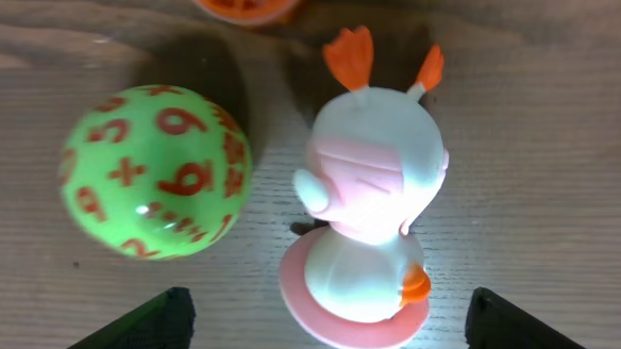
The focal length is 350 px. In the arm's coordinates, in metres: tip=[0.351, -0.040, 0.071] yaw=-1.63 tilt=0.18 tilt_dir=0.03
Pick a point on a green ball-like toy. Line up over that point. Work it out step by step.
Green ball-like toy: pixel (154, 171)
Spot straight below the gripper: (322, 236)
Offset right in the picture ≈ -0.050 m
Offset up in the picture ≈ 0.033 m
Picture right, in the arm's axes = (cos(yaw), sin(yaw)) = (cos(-1.63), sin(-1.63)) = (-0.059, -0.998)
Picture up, in the arm's axes = (-sin(yaw), cos(yaw)) = (0.998, -0.059)
Move = offset right * picture right + offset up * picture up = -0.050 * (-0.059, -0.998) + 0.033 * (0.998, -0.059) = (0.036, 0.048) m
Target = tip + move = (0.351, -0.040) + (0.036, 0.048) = (0.387, 0.008) m
Length of the move = sqrt(0.036^2 + 0.048^2) = 0.060 m
Already lined up (within 0.02 m)? 0.060 >= 0.02, so no
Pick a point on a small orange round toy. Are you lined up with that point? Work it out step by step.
Small orange round toy: pixel (255, 12)
Spot straight below the gripper: (322, 236)
Offset right in the picture ≈ -0.025 m
Offset up in the picture ≈ 0.085 m
Picture right, in the arm's axes = (cos(yaw), sin(yaw)) = (cos(-1.63), sin(-1.63)) = (-0.059, -0.998)
Picture up, in the arm's axes = (-sin(yaw), cos(yaw)) = (0.998, -0.059)
Move = offset right * picture right + offset up * picture up = -0.025 * (-0.059, -0.998) + 0.085 * (0.998, -0.059) = (0.086, 0.020) m
Target = tip + move = (0.351, -0.040) + (0.086, 0.020) = (0.437, -0.020) m
Length of the move = sqrt(0.086^2 + 0.020^2) = 0.088 m
Lined up (within 0.02 m)? 0.088 >= 0.02, so no
